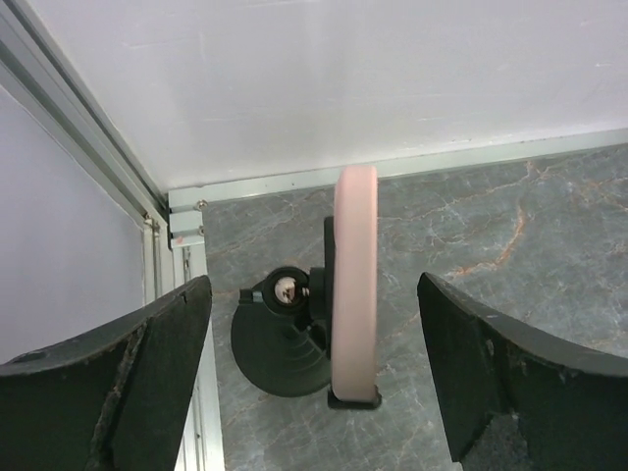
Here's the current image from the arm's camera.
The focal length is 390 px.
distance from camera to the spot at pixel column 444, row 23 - 28.9 cm
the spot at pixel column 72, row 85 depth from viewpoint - 26.6 cm
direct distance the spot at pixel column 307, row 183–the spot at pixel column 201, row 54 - 18.1 cm
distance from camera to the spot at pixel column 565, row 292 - 38.8 cm
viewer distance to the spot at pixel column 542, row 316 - 37.8 cm
